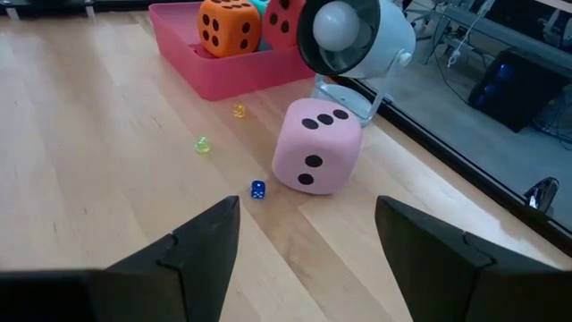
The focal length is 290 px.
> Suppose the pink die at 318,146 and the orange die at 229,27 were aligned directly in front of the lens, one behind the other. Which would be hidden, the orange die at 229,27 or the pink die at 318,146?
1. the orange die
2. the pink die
1
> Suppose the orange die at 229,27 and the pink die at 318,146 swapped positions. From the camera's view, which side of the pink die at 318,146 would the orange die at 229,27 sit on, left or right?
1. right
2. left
1
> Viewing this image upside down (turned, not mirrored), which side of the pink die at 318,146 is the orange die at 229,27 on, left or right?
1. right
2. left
1
